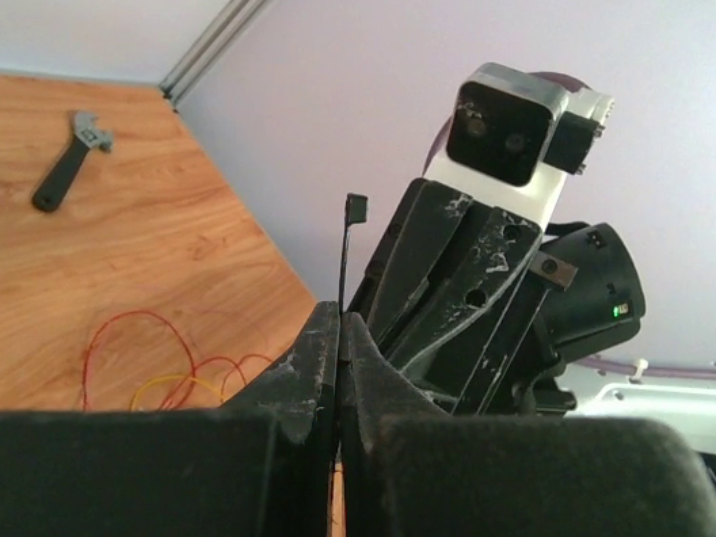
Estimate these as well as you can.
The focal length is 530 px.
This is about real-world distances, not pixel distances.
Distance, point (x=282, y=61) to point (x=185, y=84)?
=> 18 centimetres
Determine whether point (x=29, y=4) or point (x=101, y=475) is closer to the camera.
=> Point (x=101, y=475)
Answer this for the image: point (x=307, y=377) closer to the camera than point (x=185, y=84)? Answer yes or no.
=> Yes
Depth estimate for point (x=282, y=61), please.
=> 82 centimetres
